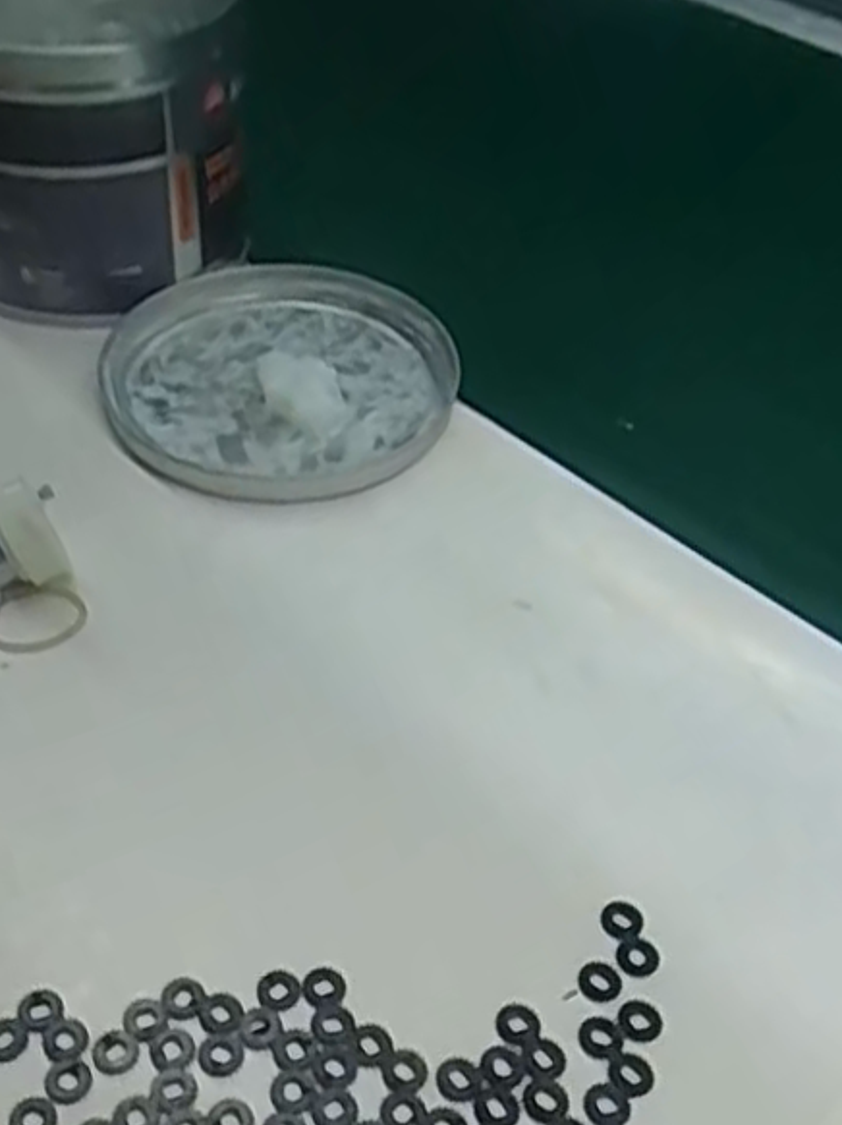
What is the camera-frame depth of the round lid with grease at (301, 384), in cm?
45.1
